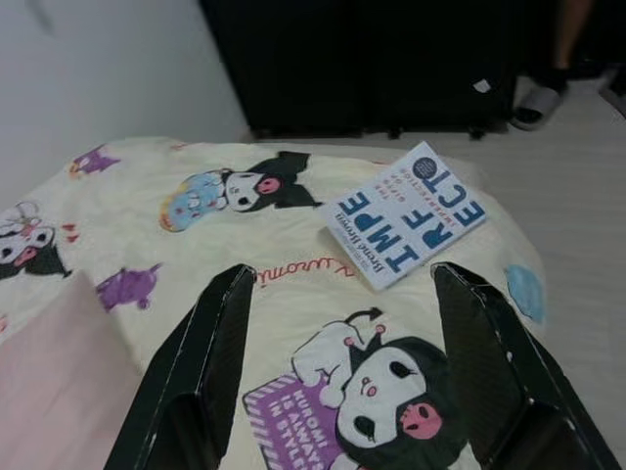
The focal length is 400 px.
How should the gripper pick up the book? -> grip it by opposite edges, gently
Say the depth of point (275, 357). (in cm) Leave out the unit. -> 43
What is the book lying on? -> the cartoon-print bedding
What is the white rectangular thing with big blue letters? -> It is a paperback-style book by Brené Brown.
